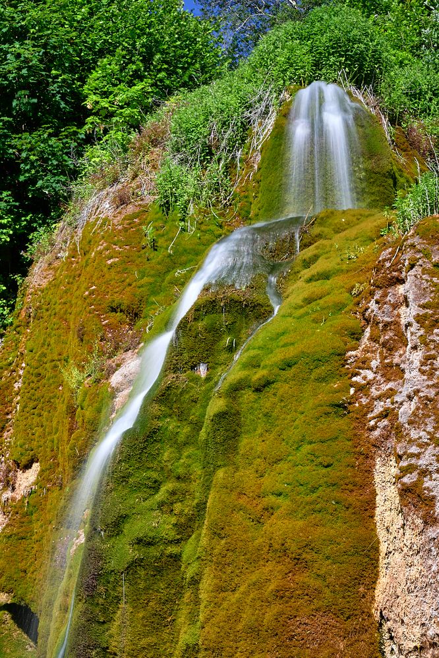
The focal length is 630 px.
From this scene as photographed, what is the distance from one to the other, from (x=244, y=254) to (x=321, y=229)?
91cm

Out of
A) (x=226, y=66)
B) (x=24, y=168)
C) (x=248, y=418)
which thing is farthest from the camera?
(x=226, y=66)

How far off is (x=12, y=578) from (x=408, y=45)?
13.4 metres

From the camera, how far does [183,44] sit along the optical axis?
49.4ft

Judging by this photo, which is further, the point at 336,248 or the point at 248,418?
the point at 336,248

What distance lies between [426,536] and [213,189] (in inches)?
289

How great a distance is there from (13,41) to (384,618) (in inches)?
507

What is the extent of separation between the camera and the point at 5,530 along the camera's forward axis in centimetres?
855

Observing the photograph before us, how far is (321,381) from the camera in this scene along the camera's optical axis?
4.72 metres

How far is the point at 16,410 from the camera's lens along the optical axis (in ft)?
33.5

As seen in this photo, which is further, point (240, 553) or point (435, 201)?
point (435, 201)

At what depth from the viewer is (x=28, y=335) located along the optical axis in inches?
427

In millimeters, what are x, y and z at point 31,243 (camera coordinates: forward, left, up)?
(12625, 3758, 1724)

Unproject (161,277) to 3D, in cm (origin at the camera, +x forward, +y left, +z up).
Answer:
(897, 82, 74)

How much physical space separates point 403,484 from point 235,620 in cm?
148

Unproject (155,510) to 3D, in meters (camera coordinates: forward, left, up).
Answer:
(5.30, 0.53, -1.53)

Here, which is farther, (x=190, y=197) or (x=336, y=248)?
(x=190, y=197)

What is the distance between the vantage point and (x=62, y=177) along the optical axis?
12234mm

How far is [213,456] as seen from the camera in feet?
16.9

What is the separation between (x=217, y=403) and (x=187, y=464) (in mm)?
622

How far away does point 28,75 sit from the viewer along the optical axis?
494 inches

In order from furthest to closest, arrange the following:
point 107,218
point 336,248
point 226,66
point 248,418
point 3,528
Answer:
point 226,66 → point 107,218 → point 3,528 → point 336,248 → point 248,418

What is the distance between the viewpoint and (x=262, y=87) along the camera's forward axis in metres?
10.8
